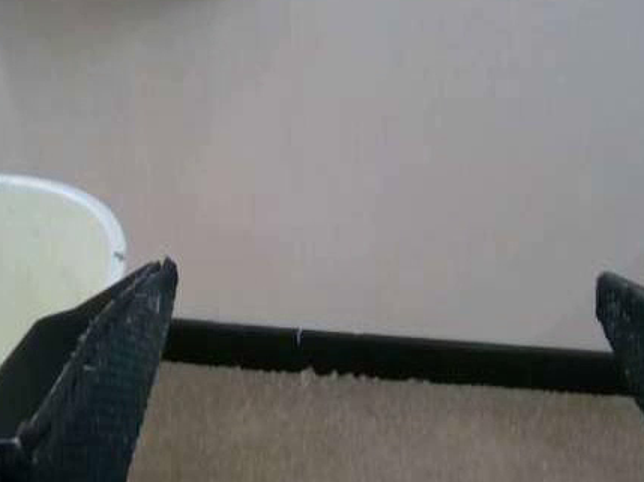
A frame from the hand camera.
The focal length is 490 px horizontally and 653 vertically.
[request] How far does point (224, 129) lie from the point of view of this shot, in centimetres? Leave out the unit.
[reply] 56.7
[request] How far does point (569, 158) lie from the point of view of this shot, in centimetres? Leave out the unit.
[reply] 56.7
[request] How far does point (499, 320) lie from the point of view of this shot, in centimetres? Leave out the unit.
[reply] 64.8
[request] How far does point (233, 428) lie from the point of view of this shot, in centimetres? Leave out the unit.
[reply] 60.5
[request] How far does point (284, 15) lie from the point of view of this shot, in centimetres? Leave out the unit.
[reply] 52.3
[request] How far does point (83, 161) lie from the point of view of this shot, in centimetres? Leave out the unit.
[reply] 58.2
